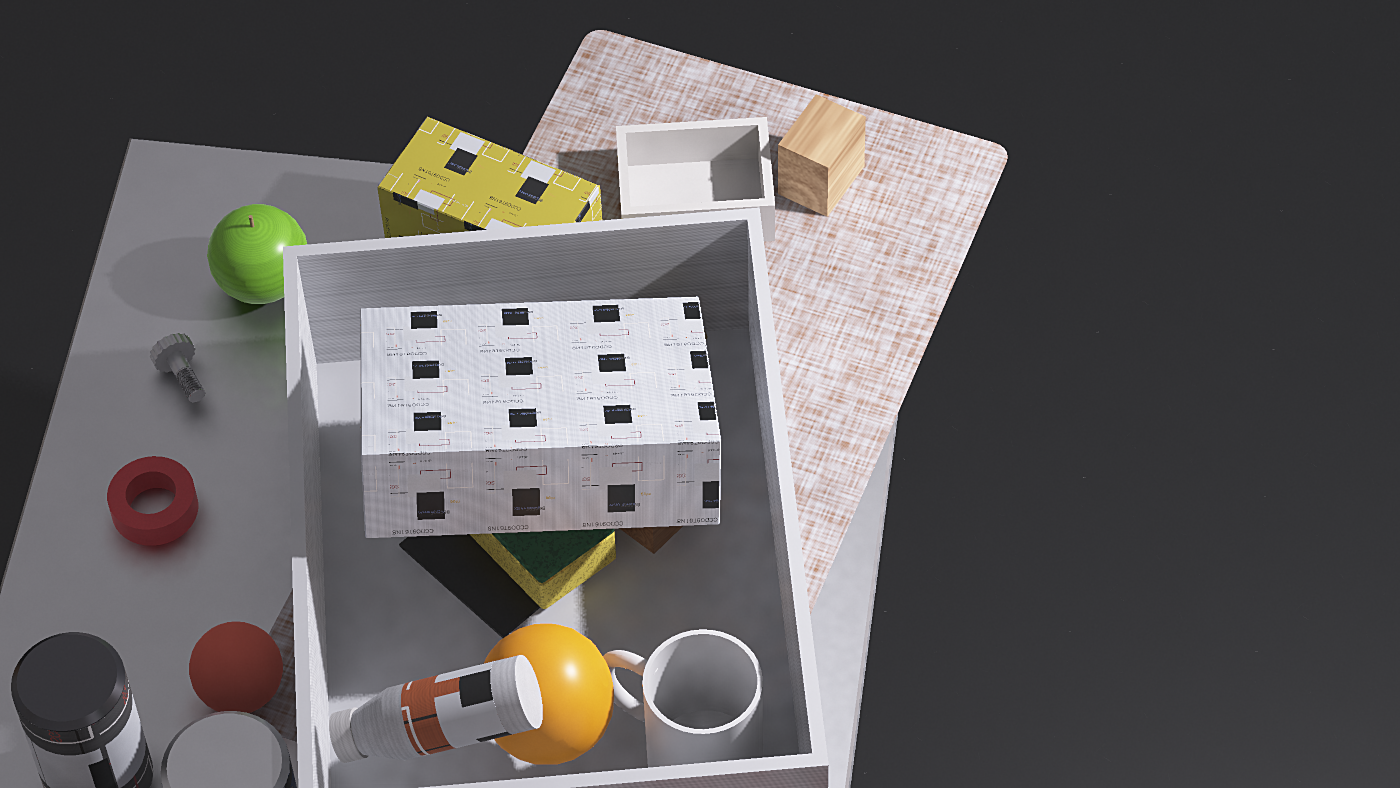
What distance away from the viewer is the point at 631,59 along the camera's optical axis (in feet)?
8.189

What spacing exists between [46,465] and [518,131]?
1.119m

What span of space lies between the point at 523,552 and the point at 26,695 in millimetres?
322

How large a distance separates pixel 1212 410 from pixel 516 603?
1.096 meters

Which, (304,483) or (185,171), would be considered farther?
(185,171)

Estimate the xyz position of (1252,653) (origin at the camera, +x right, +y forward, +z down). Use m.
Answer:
(0.464, 3.031, 0.218)

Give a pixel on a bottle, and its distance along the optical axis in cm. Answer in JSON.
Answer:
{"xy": [441, 712], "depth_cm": 204.9}

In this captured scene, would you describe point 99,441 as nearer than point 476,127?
Yes

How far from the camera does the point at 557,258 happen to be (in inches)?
89.78

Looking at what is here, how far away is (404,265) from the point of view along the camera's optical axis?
7.455 feet

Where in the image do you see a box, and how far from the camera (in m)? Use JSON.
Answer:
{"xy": [537, 417], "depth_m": 2.120}

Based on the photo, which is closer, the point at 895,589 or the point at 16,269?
the point at 895,589

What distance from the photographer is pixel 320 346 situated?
2.335 meters

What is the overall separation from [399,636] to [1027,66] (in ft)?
4.420

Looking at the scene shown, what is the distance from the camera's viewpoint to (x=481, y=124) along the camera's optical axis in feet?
11.058

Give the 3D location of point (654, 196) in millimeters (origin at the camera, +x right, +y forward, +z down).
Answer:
(-31, 2424, -133)

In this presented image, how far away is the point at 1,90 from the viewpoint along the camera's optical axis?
11.170 ft

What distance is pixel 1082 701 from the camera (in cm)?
300.8

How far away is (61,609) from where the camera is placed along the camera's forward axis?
2252 millimetres
